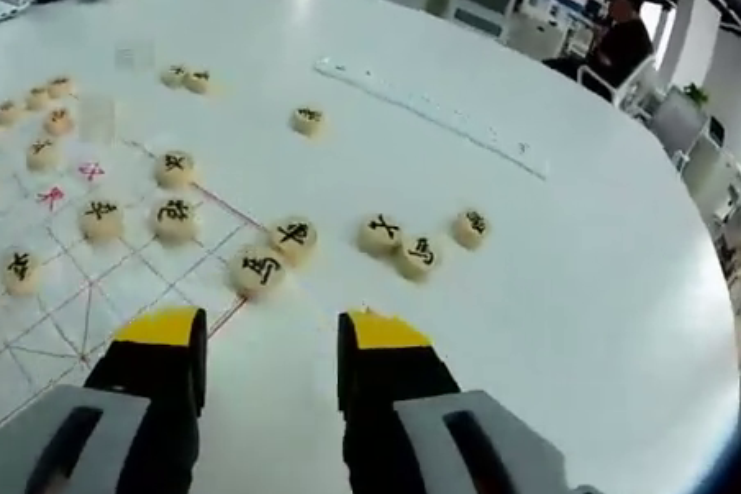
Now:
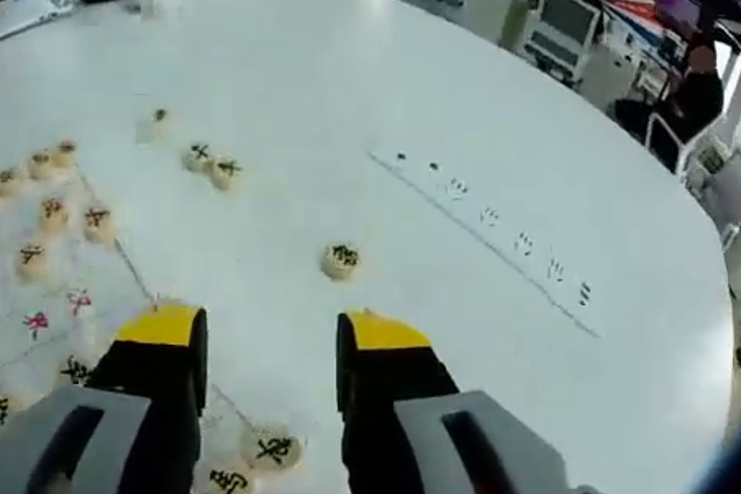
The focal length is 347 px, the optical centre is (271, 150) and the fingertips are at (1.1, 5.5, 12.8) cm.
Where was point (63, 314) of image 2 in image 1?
[77, 184]
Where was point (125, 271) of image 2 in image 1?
[132, 146]
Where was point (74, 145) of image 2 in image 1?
[67, 79]
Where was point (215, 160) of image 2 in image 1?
[190, 73]
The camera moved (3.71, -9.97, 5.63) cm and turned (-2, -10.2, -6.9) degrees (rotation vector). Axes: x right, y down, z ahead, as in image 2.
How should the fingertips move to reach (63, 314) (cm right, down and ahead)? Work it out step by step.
In image 1: (77, 184)
Lens distortion: too large to triangulate
Depth ~ 16.8 cm
Right of the camera ~ -12.8 cm
Down from the camera ~ 10.1 cm
Offset = (right, down, depth) - fingertips = (-12.8, 10.1, 16.8) - (1.1, 5.5, 12.8) = (-13.9, 4.6, 4.0) cm
Between the fingers? no
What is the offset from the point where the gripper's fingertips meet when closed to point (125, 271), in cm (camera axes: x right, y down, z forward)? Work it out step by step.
In image 1: (132, 146)
Lens distortion: too large to triangulate
Depth ~ 19.9 cm
Right of the camera ~ -9.4 cm
Down from the camera ~ 7.8 cm
Offset = (right, down, depth) - fingertips = (-9.4, 7.8, 19.9) - (1.1, 5.5, 12.8) = (-10.5, 2.3, 7.1) cm
Between the fingers? no
